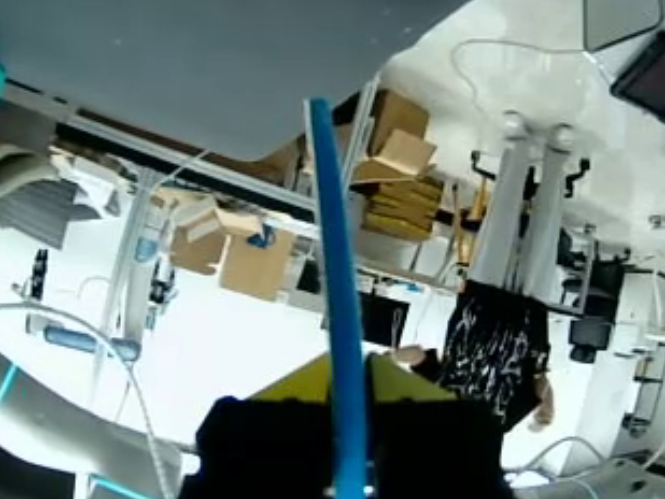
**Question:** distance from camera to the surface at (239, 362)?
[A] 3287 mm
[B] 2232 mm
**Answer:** [A]

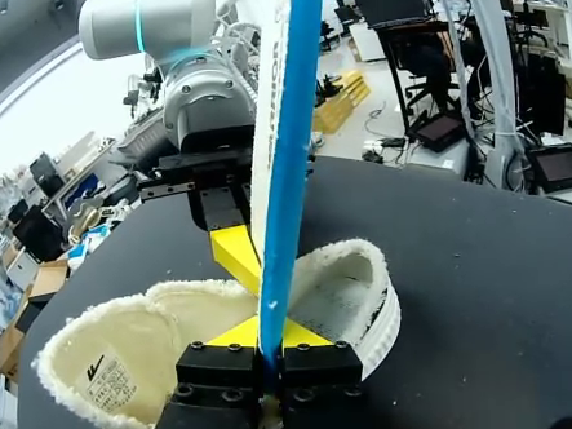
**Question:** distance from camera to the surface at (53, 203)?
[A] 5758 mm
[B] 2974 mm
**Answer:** [B]

